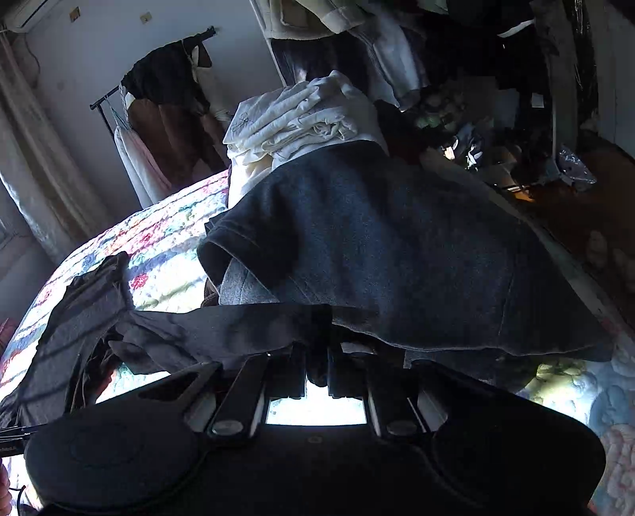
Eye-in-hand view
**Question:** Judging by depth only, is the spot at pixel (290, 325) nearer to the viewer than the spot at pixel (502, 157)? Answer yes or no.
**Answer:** Yes.

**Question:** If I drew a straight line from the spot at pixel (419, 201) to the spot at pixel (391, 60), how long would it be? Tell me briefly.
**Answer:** Roughly 1126 millimeters in a straight line.

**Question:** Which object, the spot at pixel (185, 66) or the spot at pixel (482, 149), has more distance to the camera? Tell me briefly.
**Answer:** Looks like the spot at pixel (482, 149).

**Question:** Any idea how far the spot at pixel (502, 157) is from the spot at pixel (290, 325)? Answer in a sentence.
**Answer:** My estimate is 1679 millimeters.

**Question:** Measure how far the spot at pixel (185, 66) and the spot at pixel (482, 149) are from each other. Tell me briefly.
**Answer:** Roughly 1411 millimeters in a straight line.

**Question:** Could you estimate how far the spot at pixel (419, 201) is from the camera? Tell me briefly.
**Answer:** Roughly 187 millimeters.

